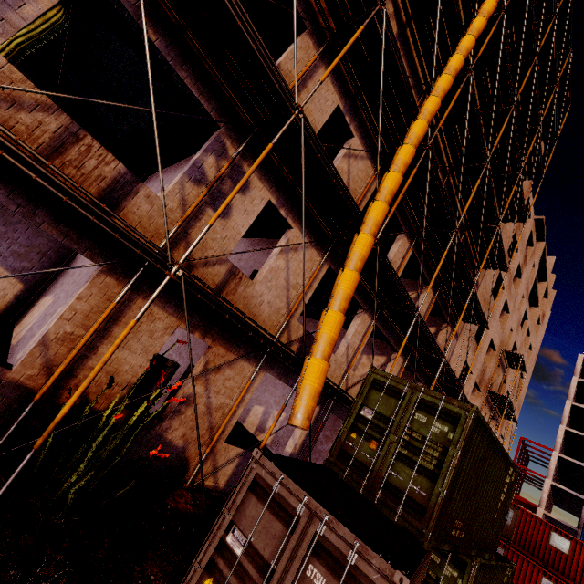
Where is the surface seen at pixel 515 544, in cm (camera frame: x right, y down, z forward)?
(1552, 1755, 2031)

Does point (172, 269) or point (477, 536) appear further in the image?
point (477, 536)

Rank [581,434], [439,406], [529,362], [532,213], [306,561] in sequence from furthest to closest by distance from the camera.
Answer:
1. [581,434]
2. [529,362]
3. [532,213]
4. [439,406]
5. [306,561]

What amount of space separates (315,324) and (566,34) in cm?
2561

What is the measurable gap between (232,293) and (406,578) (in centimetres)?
601

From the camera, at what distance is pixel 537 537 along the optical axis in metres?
19.9

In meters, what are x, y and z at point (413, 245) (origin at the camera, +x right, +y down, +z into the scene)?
(5.56, -2.10, 13.34)

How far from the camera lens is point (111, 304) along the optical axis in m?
5.57

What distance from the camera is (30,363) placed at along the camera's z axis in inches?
201

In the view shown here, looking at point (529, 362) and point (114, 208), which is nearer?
point (114, 208)

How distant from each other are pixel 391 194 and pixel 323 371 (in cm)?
452

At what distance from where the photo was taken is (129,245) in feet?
14.0

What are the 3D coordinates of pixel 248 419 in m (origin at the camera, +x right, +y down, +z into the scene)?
(-2.60, 7.64, 17.52)

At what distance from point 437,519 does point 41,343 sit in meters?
7.61

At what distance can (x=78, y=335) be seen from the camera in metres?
5.50

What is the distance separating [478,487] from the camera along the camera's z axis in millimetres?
6539

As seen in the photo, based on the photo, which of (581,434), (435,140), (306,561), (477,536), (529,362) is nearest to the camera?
(306,561)

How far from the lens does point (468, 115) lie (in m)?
11.8

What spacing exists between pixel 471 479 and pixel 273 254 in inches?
275

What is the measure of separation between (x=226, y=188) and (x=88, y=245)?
3.16 meters

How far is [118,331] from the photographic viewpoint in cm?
593

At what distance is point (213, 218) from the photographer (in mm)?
5047

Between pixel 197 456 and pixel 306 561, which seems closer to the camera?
pixel 306 561
